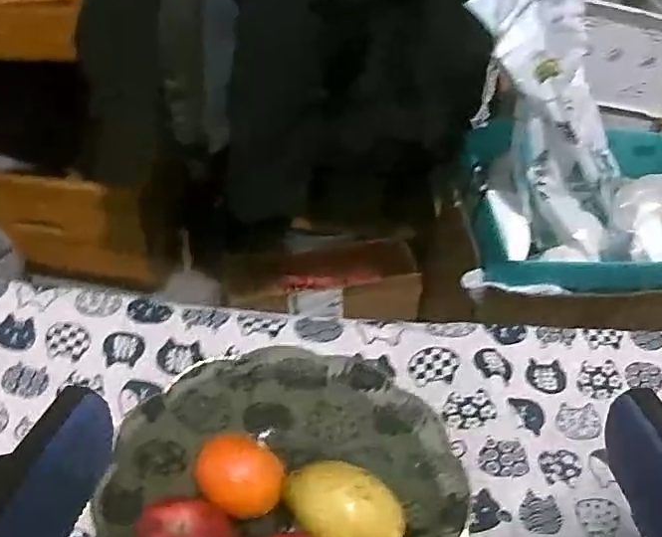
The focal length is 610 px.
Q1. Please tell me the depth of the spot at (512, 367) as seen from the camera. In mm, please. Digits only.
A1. 495

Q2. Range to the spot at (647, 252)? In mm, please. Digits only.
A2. 666

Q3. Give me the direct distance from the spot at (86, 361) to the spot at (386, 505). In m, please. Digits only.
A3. 0.277

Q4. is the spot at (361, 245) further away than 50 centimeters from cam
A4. yes

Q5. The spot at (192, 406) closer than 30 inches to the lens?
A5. yes

